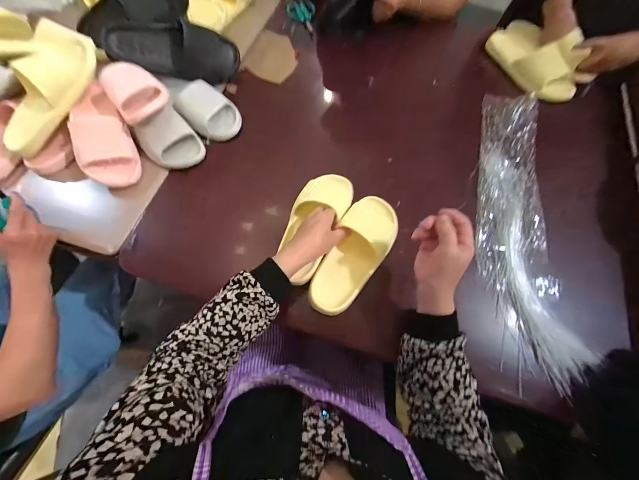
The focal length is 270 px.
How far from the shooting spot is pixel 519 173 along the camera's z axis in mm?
579

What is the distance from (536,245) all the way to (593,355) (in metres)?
0.198

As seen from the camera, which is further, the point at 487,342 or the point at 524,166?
the point at 524,166

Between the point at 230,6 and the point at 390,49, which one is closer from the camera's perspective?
the point at 230,6

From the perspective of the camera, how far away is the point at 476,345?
20.25 inches

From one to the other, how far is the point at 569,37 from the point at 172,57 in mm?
985

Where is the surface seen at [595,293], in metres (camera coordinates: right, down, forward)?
(0.598, 0.116, 0.590)

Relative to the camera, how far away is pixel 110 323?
2.558ft

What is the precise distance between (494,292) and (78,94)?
2.955 feet

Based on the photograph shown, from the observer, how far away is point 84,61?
53.6 centimetres

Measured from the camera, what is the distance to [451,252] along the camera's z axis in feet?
1.225

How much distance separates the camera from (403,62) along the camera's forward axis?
958 millimetres

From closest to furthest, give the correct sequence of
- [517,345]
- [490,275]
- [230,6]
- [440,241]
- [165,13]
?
[440,241], [517,345], [490,275], [165,13], [230,6]

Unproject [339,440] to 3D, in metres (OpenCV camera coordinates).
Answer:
(0.020, 0.204, 0.278)

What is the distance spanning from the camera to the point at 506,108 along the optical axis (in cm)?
64.5

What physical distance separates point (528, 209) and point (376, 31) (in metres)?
0.699

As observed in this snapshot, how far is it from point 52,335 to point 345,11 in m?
1.001

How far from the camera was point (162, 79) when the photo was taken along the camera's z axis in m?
0.653

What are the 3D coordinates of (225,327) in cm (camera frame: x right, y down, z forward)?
(-12.9, 12.0, 37.3)

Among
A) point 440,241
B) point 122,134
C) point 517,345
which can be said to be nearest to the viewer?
point 440,241

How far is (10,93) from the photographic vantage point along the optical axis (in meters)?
0.566

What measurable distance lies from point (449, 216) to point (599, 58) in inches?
29.04

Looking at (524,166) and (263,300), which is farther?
(524,166)
